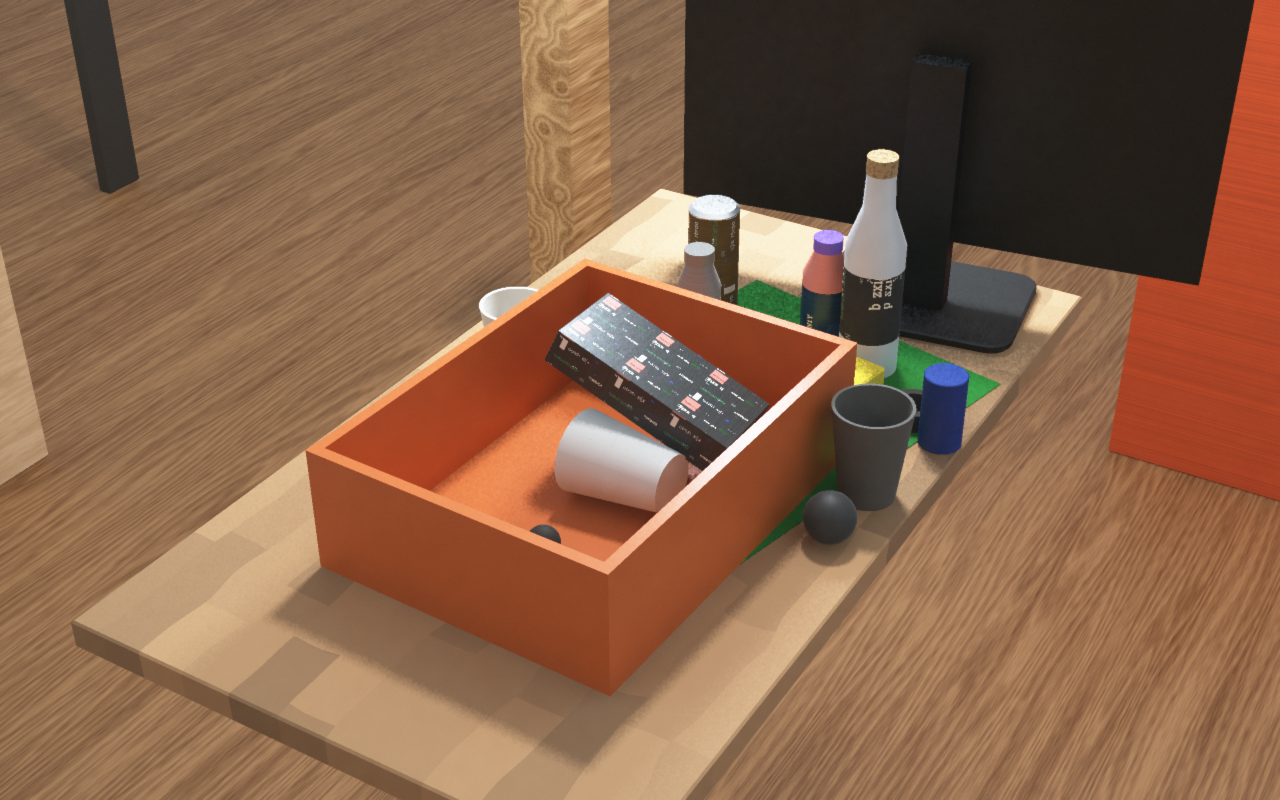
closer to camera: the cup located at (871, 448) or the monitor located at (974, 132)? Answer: The cup.
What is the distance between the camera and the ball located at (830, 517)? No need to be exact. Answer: 1.5 meters.
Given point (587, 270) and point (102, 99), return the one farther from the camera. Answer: Point (102, 99).
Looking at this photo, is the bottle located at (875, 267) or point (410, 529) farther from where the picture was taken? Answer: The bottle located at (875, 267).
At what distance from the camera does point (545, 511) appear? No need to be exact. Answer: 1.5 meters.
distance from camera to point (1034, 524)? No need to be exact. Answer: 3.0 meters.
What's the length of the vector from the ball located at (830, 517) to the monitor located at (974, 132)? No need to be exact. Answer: 0.5 meters.
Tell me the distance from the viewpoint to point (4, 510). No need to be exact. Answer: 3.1 meters.
